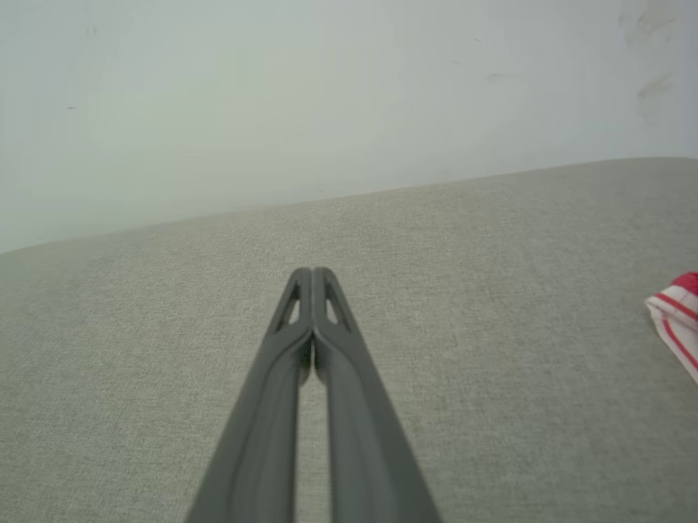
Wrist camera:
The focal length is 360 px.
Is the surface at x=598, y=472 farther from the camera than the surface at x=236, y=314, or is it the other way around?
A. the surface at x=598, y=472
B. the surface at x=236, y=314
B

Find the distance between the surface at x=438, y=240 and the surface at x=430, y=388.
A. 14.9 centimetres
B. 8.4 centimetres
A

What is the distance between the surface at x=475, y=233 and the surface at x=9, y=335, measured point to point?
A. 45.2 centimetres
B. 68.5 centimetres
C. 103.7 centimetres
A

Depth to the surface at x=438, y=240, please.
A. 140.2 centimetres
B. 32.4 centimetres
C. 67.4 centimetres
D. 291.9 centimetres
B

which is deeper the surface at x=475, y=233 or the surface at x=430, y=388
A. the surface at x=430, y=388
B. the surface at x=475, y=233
B

